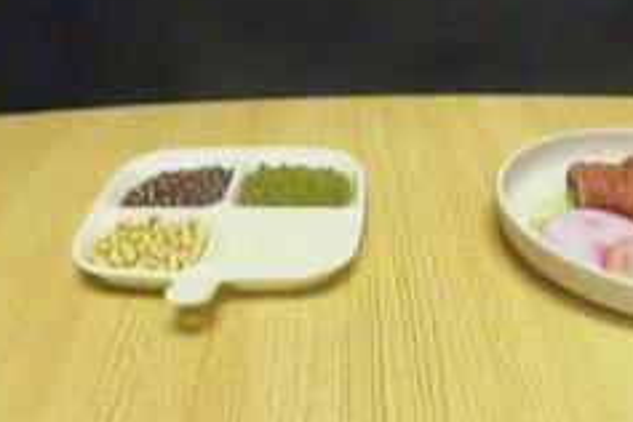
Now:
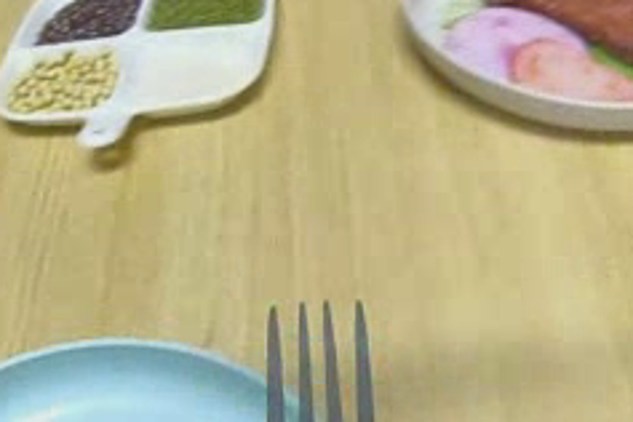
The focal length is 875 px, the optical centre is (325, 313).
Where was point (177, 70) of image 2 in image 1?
[266, 246]
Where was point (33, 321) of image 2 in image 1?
out of view
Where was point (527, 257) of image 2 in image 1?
out of view
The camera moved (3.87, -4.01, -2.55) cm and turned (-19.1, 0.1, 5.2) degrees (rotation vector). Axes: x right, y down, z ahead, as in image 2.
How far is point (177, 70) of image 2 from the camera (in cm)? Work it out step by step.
Match in image 1: (266, 246)
Lens distortion: too large to triangulate
Depth by eye ≈ 45.4 cm
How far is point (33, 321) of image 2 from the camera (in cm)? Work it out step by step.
Match in image 1: out of view, so can't triangulate
Depth by eye ≈ 37.1 cm
